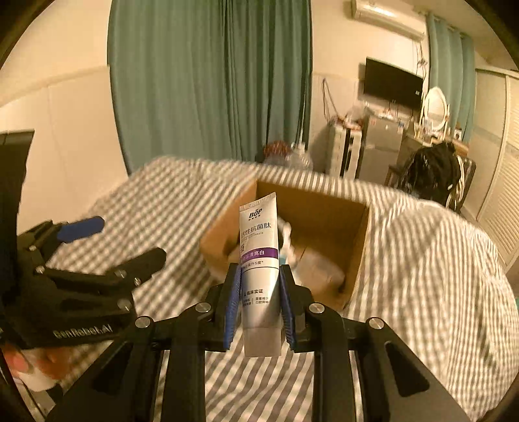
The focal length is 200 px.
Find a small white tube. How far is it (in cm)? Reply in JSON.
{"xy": [258, 216], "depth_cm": 13.3}
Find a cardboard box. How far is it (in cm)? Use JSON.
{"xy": [328, 224], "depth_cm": 37.4}
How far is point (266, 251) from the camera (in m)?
0.11
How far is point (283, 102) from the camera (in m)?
2.01
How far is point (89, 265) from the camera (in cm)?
25.4
